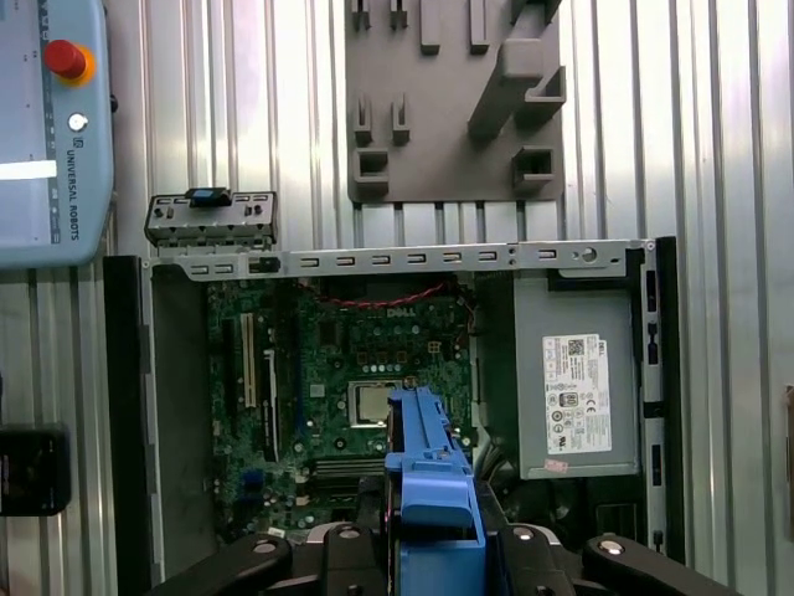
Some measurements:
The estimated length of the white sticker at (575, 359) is 8 cm.
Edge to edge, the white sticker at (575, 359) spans 4 cm.
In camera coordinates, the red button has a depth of 41 cm.
